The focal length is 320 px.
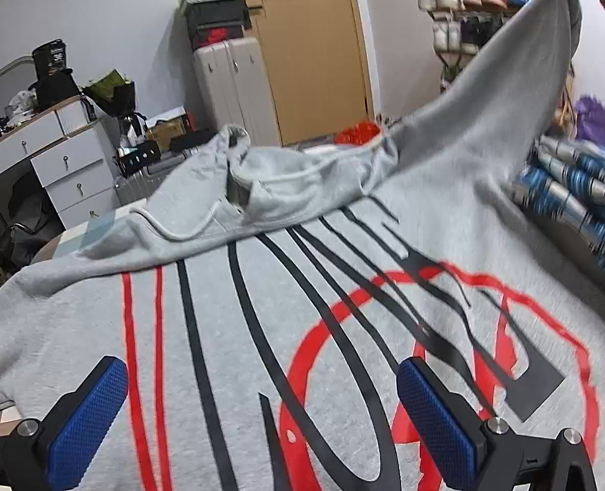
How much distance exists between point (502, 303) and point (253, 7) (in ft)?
6.478

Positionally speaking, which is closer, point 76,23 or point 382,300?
point 382,300

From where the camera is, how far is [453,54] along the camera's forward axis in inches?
43.99

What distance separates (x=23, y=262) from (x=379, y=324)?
68.00 inches

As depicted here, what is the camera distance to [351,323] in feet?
0.750

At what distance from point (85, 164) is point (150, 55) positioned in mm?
742

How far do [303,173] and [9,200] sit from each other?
1.838m

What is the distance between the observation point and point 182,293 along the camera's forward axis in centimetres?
27.4

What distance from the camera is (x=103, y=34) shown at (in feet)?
3.848

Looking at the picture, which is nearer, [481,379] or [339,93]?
[481,379]

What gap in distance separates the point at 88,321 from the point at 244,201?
226 mm

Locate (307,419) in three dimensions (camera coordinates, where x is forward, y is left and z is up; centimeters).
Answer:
(16.4, -0.5, -9.9)

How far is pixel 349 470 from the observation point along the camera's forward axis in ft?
0.438

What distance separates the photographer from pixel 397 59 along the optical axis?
5.823 ft

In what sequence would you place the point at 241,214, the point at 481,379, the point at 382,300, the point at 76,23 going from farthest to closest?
1. the point at 76,23
2. the point at 241,214
3. the point at 382,300
4. the point at 481,379

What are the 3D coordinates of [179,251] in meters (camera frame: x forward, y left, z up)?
(0.321, 0.130, -0.005)

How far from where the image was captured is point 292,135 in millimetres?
2033

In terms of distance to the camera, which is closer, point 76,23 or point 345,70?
point 76,23

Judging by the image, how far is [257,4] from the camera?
149.2cm

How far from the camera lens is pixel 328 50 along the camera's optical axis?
5.999 ft

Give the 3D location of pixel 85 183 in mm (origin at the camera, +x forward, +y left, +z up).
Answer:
(1143, 926, 293)

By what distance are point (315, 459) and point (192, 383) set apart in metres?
0.098

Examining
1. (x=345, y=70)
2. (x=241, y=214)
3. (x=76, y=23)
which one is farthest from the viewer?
(x=345, y=70)
